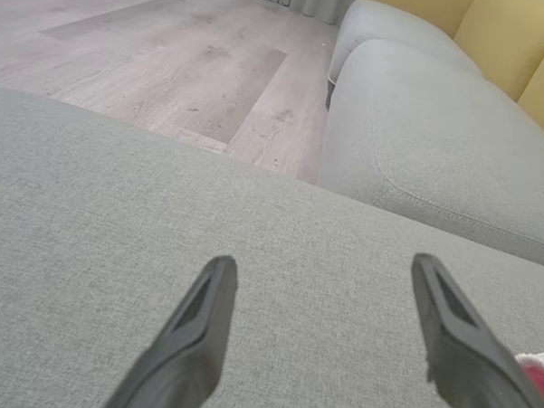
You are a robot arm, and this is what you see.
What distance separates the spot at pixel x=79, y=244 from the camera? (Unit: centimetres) Approximately 27.5 cm.
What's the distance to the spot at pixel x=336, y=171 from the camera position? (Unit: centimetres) Approximately 75.7 cm.
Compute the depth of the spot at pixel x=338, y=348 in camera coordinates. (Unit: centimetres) Close to 25.3 cm.
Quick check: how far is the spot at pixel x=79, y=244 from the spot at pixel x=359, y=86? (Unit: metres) I'd say 0.901 m.
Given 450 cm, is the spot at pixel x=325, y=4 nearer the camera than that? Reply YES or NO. YES
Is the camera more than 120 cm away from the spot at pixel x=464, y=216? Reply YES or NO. NO
